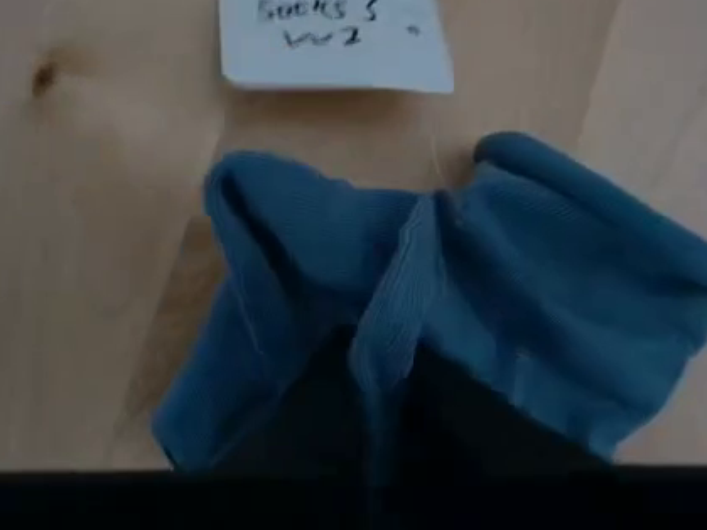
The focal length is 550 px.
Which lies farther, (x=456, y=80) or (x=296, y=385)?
(x=456, y=80)

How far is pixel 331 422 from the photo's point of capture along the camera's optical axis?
0.07 m

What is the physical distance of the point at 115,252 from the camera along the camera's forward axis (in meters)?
0.11

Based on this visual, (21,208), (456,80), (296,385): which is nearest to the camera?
(296,385)

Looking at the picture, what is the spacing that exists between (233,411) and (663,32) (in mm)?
149

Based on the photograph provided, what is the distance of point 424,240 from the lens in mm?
110

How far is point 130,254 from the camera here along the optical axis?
115 millimetres

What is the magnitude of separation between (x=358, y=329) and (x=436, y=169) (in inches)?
2.17

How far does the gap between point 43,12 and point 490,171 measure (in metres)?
0.10

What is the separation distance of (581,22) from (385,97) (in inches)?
2.30

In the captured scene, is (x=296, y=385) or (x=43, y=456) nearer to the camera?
(x=296, y=385)

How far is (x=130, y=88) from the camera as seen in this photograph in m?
0.11

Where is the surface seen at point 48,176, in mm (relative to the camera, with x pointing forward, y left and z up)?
(109, 63, 18)

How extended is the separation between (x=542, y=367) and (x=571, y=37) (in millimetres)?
85

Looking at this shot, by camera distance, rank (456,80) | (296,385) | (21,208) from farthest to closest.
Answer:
1. (456,80)
2. (21,208)
3. (296,385)

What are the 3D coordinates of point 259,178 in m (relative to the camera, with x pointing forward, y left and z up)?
(0.109, 0.019, 0.018)

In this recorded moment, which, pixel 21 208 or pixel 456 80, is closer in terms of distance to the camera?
pixel 21 208

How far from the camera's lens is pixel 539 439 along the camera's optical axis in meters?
0.07

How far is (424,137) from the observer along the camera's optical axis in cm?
13.3

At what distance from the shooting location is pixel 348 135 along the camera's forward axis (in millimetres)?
127

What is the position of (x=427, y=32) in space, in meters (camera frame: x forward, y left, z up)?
(0.120, -0.016, 0.051)

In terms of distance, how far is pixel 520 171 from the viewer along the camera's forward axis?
127mm

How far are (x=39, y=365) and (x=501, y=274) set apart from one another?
10.0 cm
